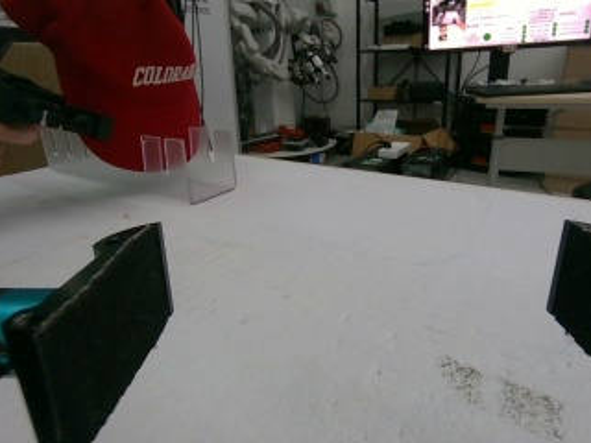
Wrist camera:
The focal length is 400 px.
**Depth of pixel (202, 74) minus depth of pixel (464, 246)? I need it in millimetres.**
Around 2057 mm deeper.

**Say which is more distant from the camera: pixel (423, 303) or pixel (281, 215).**
I'd go with pixel (281, 215).

**Please give distance of pixel (281, 215) from pixel (202, 74). I need it in millimetres.**
approx 2211 mm

**Work out how far pixel (399, 416) is from the camera's viewpoint. I need it in millimetres.**
About 159 mm from the camera.

